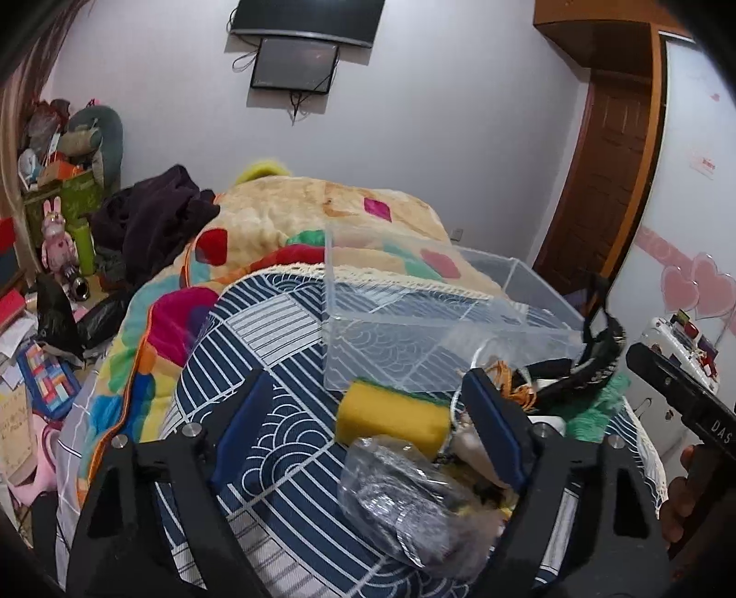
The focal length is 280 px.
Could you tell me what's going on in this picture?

A black two-fingered gripper hovers over a bed with patterned covers, where a clear plastic bin sits near a yellow sponge and other small items in a cluttered bedroom.

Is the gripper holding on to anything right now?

No, its jaws are open and don't appear to be holding anything.

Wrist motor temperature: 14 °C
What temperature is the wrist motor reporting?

14 °C

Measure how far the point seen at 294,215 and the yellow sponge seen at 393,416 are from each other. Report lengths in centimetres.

60.4 cm.

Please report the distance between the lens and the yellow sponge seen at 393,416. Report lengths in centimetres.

14.4 cm.

